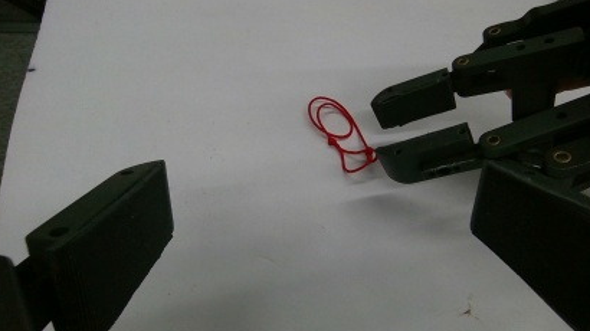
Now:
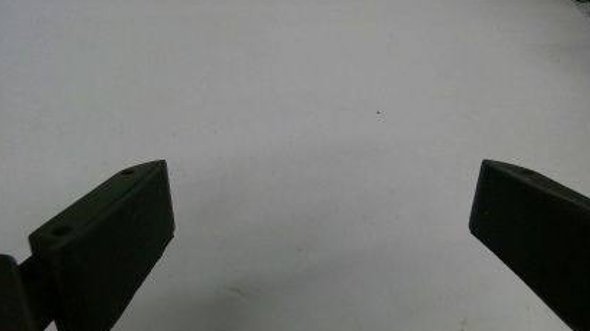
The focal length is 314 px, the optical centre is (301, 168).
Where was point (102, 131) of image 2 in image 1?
[151, 120]
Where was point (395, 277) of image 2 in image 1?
[408, 256]
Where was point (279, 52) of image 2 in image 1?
[305, 58]
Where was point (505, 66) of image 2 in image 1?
hidden
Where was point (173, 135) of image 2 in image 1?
[212, 126]
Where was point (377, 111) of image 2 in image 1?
hidden
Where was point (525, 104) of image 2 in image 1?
hidden
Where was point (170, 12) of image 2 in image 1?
[208, 20]
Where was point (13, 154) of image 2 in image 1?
[78, 136]
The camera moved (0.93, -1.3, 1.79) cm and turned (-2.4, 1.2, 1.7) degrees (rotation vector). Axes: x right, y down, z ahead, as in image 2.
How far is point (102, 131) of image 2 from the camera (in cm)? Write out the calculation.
In image 1: (151, 120)
Lens distortion: small
With the camera's turn undone = (151, 120) rotated by (2.4, -1.2, -1.7) degrees = (140, 111)
Parallax in x = 140 - 102 = 38 px
Pixels from centre = 140 - 301 = -161 px
Depth = (focal length * move right - pixels from centre * move ahead) / parallax = (314 * 0.93 - (-161) * 1.79) / 38 = (292.02 - (-288.19)) / 38 = 580.21 / 38 = 15.3 cm
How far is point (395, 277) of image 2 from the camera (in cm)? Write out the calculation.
In image 1: (408, 256)
Lens distortion: small
With the camera's turn undone = (408, 256) rotated by (2.4, -1.2, -1.7) degrees = (402, 238)
Parallax in y = 238 - 277 = -39 px
Pixels from centre = 238 - 168 = 70 px
Depth = (focal length * move down - pixels from centre * move ahead) / parallax = (314 * (-1.3) - 70 * 1.79) / (-39) = (-408.2 - 125.3) / (-39) = -533.5 / (-39) = 13.7 cm
